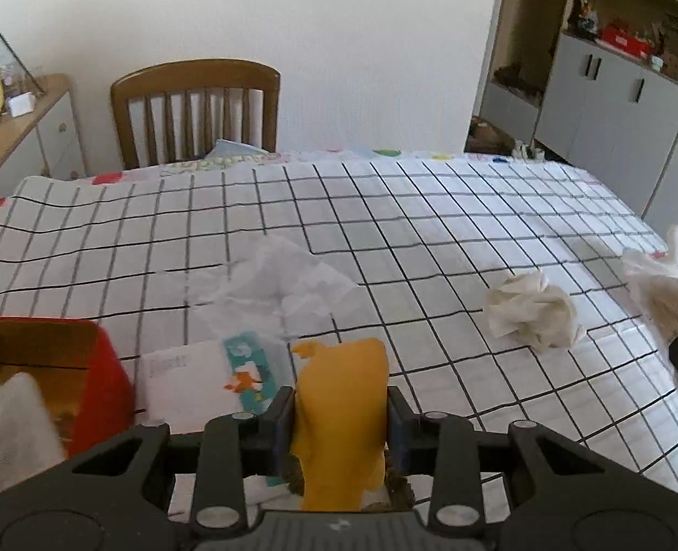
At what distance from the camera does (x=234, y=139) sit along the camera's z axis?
1041 mm

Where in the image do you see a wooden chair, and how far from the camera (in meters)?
[195, 105], 0.987 meters

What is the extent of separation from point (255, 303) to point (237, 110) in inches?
33.29

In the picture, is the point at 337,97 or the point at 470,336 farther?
the point at 337,97

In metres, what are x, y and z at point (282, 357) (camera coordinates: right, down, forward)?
(-0.040, 0.058, 0.284)

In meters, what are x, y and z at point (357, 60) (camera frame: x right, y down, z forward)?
(0.052, -0.633, 1.088)

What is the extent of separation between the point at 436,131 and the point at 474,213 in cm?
98.5

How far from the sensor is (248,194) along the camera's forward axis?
0.446m

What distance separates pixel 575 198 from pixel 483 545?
23.95 inches

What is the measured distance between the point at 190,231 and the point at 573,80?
2.499 meters

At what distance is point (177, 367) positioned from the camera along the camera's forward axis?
0.244 meters

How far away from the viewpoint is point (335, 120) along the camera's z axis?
1.196 metres

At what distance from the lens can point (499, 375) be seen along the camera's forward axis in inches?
11.27

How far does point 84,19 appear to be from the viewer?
747 mm

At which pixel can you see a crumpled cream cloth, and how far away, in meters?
[534, 309], 0.307 meters

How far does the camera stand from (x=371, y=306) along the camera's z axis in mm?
331

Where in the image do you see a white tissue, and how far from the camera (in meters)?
(288, 279), 0.333 meters

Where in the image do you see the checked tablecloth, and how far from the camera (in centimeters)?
(398, 208), 44.8 centimeters

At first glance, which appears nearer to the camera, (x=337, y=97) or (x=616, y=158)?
(x=337, y=97)

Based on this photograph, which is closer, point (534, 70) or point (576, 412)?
point (576, 412)

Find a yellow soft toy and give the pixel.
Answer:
(343, 421)

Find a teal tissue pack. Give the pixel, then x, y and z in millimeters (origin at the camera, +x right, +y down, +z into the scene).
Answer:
(245, 367), at (-59, 57, 250)

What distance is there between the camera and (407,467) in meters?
0.093
